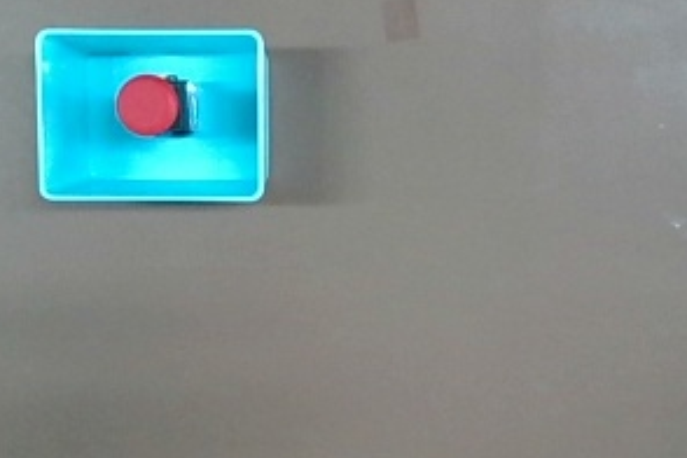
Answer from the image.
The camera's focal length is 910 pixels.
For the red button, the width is 1.5 inches.
